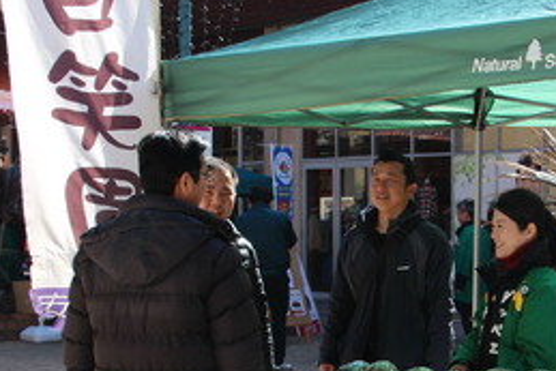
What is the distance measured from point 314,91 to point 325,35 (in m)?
0.42

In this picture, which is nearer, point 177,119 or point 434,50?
point 434,50

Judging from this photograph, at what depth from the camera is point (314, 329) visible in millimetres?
15205

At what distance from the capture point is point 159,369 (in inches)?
159

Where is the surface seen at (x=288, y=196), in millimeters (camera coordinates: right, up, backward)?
(154, -151, -17126)

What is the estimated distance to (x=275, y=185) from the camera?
16814 mm

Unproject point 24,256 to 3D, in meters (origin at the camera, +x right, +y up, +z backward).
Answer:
(-3.45, -0.99, -17.39)

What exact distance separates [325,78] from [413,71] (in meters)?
0.46

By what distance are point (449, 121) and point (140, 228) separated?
121 inches

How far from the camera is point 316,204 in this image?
68.8ft

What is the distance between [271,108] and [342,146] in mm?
15525

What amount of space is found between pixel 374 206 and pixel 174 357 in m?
1.86

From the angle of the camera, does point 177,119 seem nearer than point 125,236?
No

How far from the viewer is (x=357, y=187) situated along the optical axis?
66.4 ft

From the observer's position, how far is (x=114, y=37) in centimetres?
625

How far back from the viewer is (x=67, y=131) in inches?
246

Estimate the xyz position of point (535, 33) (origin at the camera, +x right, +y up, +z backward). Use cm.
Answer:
(85, 51, -404)

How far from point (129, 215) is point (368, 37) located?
1.11 m

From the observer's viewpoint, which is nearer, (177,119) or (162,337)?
(162,337)

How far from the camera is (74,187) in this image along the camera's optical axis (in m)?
6.25

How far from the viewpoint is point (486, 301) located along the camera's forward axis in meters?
5.02
